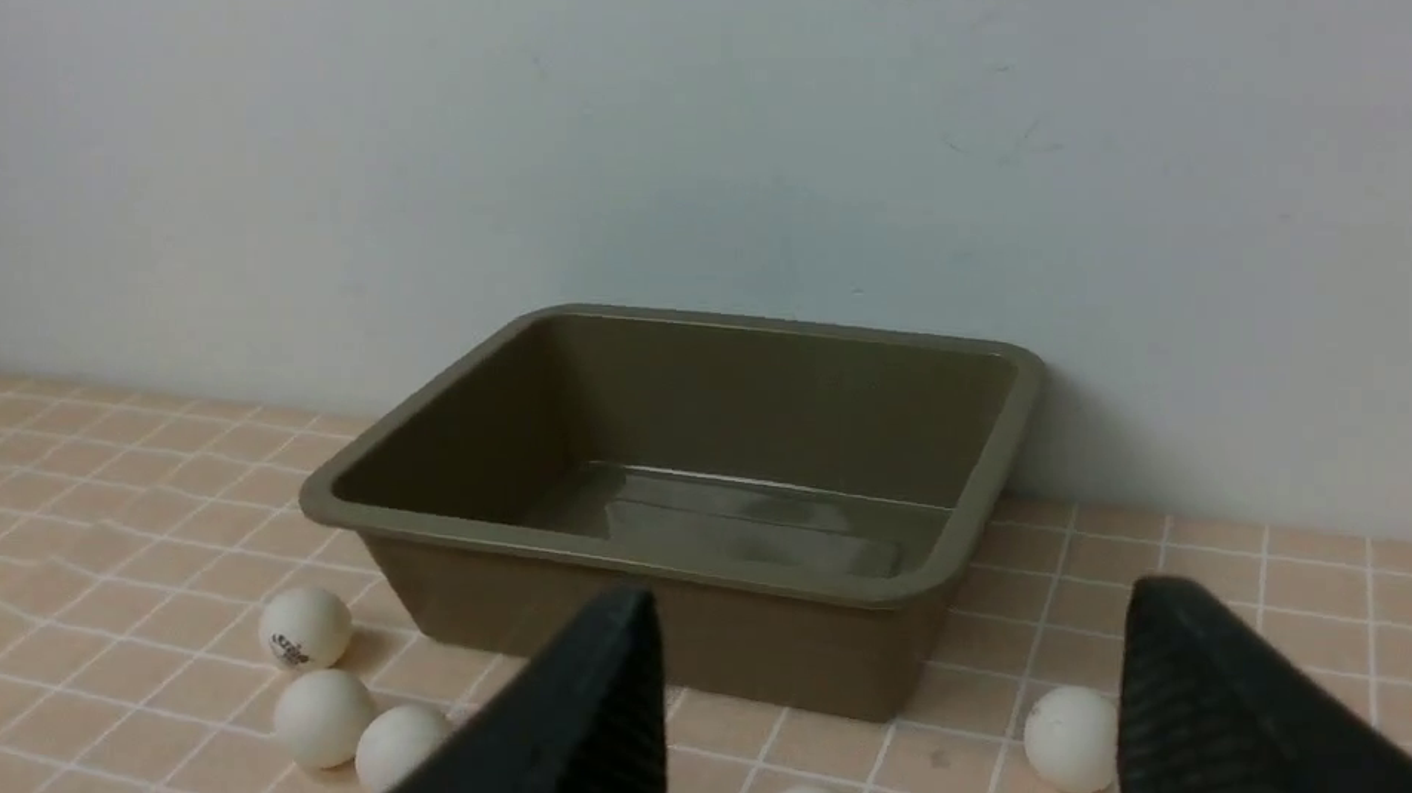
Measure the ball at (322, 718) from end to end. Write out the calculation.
True size ≈ 3.7 cm
Endpoints: (280, 695), (359, 738)
Apparent size = √((359 − 280)² + (738 − 695)²) = 90 px
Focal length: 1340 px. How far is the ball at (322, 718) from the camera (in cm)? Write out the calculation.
Depth = focal length × true size ÷ apparent size = 1340 × 3.7 ÷ 90 = 55.1 cm
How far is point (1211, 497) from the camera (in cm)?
70.1
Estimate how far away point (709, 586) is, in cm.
54.2
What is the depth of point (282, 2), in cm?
74.8
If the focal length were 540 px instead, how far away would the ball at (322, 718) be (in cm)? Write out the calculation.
Depth = focal length × true size ÷ apparent size = 540 × 3.7 ÷ 90 = 22.2 cm
